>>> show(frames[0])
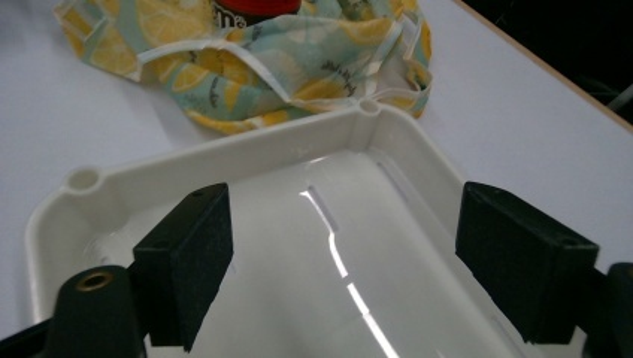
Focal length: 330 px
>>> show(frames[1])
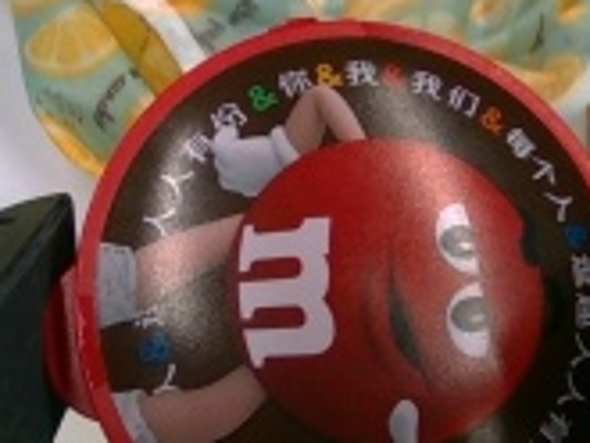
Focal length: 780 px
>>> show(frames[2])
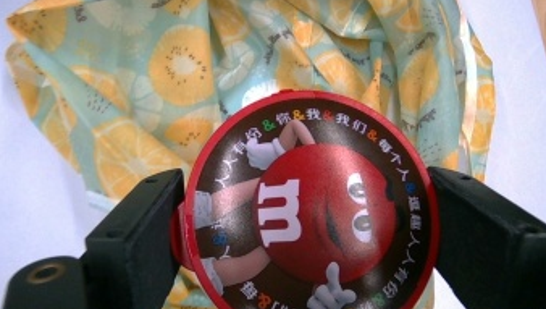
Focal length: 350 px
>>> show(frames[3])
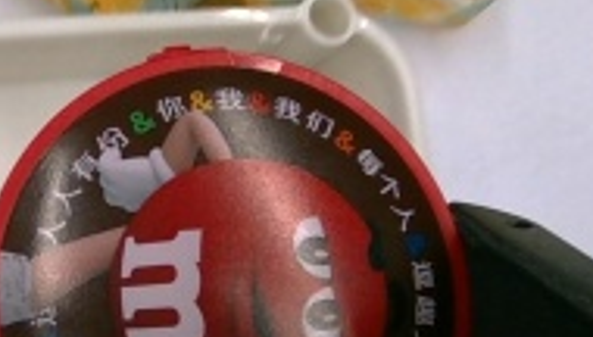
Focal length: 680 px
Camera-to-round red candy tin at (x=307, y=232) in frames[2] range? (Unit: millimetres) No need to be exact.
83
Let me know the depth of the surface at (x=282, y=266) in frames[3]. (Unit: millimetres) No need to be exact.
85
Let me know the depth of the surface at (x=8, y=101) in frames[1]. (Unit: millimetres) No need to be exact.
236
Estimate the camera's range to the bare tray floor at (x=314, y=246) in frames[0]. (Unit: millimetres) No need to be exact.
189
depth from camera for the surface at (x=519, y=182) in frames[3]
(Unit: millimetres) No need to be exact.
265
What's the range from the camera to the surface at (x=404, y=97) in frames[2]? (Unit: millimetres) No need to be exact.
241
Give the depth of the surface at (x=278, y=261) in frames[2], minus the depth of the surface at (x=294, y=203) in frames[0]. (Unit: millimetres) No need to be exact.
-122
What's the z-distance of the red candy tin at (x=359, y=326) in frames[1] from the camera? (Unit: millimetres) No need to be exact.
84
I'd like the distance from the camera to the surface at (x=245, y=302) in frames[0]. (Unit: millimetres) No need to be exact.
165
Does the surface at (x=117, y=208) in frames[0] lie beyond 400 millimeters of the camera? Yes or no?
No
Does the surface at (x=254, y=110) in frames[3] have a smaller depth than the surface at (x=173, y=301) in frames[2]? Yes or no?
Yes
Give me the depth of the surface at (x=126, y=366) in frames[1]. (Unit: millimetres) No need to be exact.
82
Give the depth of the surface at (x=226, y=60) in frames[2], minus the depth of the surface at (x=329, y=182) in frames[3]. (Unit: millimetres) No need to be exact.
155
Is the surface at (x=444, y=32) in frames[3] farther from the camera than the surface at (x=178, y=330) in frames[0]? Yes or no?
Yes
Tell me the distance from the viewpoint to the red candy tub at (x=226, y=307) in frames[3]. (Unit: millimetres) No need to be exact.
83
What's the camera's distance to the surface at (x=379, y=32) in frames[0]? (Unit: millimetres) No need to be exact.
214
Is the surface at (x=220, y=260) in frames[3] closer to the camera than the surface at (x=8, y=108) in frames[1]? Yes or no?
Yes
